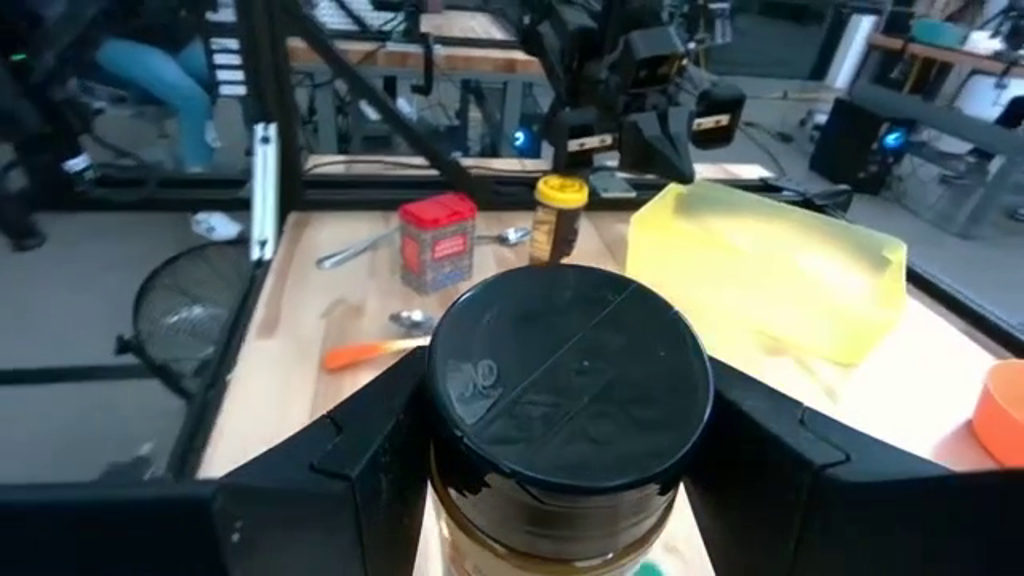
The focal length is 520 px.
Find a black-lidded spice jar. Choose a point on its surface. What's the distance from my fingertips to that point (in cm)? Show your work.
Where the fingertips would meet: at (561, 374), depth ≈ 10.9 cm
Black-lidded spice jar: at (570, 373), depth ≈ 8.1 cm
Forward = object depth − fingertip depth = 8.1 − 10.9 = -2.8 cm
Right of the fingertips ≈ -0.1 cm
Down from the fingertips ≈ -0.5 cm
Total distance = √(forward² + right² + down²) = √((-2.8)² + (-0.1)² + (-0.5)²) = 2.8 cm
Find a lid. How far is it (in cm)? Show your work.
Position in the image: (439, 210)
Edge pixels: (402, 220), (472, 203)
Size in pixels = √((472 − 402)² + (220 − 203)²) = 72 px
Actual size ≈ 7.1 cm
Distance from the camera = focal length × actual size ÷ size in pixels = 520 × 7.1 ÷ 72 = 51.3 cm
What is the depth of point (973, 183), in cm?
301.2
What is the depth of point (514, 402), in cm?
7.7
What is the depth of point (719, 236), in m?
0.668
